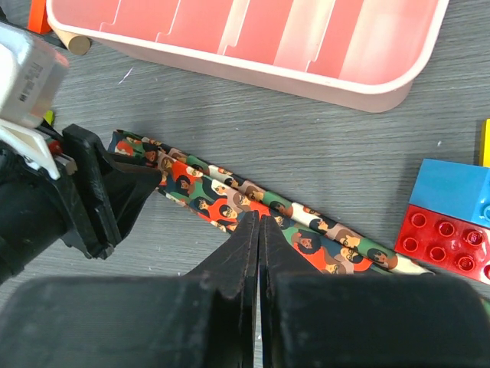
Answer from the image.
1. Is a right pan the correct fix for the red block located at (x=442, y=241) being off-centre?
yes
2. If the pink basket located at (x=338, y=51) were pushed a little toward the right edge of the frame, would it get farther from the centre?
yes
